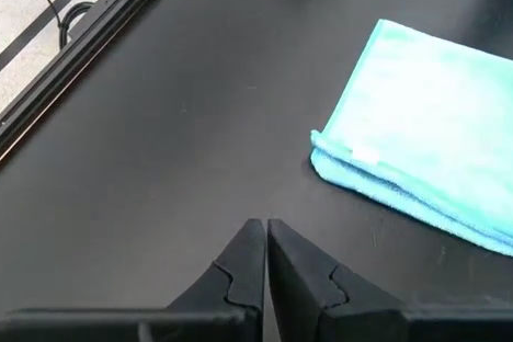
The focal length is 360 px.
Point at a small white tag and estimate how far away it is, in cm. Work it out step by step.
Location: (365, 155)
Opposite edges: (352, 150), (378, 159)
Size in the image = √((378 - 352)² + (159 - 150)²) = 28 px
True size ≈ 2.4 cm
Distance from the camera = focal length · true size / size in the image = 360 · 2.4 / 28 = 30.9 cm
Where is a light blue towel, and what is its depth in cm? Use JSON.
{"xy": [447, 139], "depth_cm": 32.2}
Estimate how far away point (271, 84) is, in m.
0.363
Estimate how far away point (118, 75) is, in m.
0.389
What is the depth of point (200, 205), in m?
0.324
